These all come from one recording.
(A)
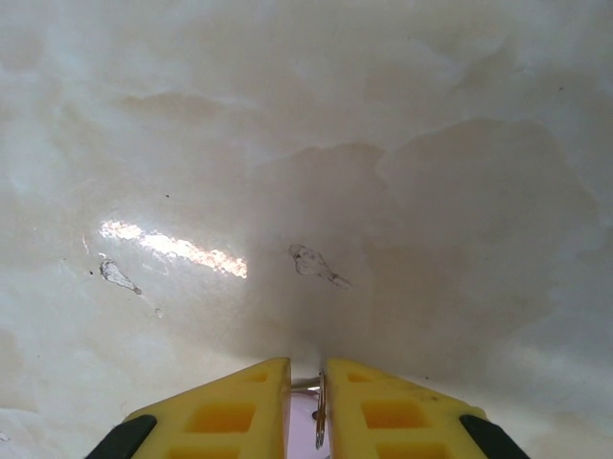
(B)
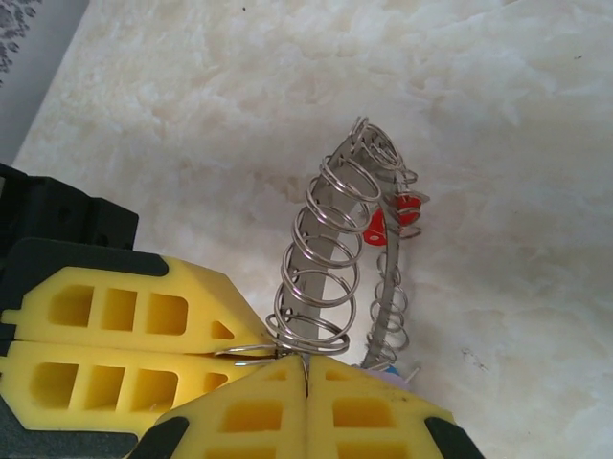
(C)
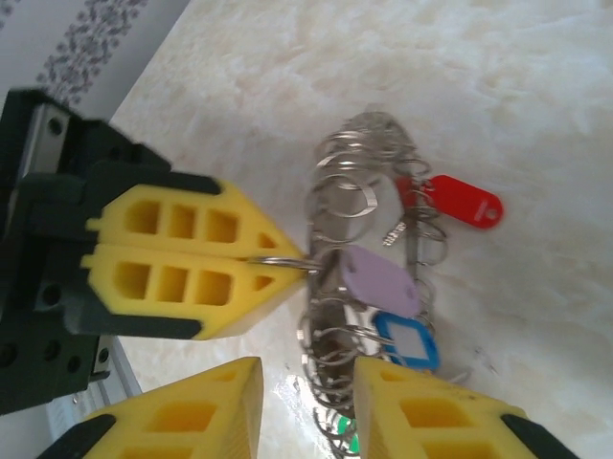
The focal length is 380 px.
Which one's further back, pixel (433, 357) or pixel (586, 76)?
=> pixel (586, 76)
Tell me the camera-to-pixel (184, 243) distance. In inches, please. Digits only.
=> 4.5
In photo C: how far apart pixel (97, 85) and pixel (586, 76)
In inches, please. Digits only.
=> 27.8
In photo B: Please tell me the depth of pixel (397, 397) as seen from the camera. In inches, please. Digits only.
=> 2.7
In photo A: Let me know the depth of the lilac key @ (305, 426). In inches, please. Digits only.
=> 4.2
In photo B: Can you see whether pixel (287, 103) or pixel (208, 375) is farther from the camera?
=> pixel (287, 103)
